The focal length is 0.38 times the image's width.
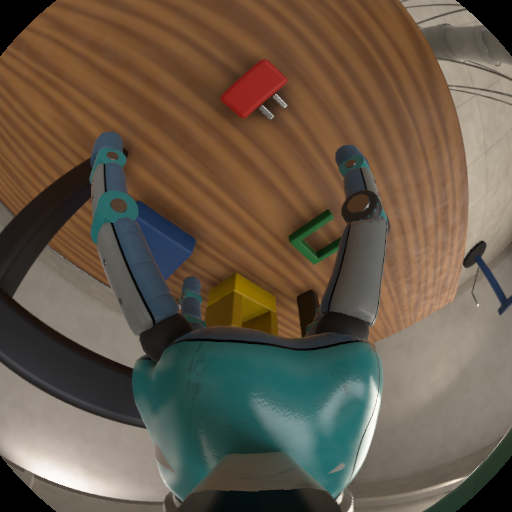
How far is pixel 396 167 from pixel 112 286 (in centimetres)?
43.5

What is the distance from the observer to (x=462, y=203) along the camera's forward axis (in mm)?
310

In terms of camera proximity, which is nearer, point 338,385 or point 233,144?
point 338,385

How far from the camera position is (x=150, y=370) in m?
0.041

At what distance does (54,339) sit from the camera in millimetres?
90

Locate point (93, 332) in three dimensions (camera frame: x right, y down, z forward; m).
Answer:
(-2.511, 1.182, 2.123)

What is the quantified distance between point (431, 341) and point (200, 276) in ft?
13.387

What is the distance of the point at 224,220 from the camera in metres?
0.386

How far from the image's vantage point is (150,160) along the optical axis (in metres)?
0.286

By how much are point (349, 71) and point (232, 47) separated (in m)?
0.177

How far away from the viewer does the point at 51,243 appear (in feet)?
1.359

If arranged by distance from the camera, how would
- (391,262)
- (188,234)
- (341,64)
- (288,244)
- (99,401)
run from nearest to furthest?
1. (99,401)
2. (341,64)
3. (188,234)
4. (288,244)
5. (391,262)

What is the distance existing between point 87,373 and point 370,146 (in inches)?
18.86

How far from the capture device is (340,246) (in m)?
0.058

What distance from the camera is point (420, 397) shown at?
6.147 feet

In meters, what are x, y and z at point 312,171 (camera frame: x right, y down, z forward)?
(0.098, -0.147, 0.310)

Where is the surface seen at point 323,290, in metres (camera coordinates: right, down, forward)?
(0.203, 0.104, 0.560)

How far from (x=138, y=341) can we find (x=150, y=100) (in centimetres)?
347.2

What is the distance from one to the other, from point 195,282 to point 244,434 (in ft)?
0.455

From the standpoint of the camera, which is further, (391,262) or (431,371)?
(431,371)

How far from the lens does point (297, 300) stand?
21.99 inches

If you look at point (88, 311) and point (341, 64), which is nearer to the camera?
point (341, 64)

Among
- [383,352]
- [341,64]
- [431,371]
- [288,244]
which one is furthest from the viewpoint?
[383,352]
